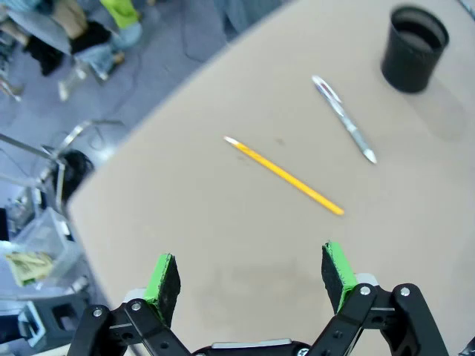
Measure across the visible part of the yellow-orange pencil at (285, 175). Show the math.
True size ≈ 19.0 cm
Edge pixels: (226, 136), (343, 214)
Size in pixels = √((343 − 226)² + (214 − 136)²) = 141 px
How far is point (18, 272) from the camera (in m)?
1.292
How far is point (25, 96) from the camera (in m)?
2.305
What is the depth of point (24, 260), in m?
1.377
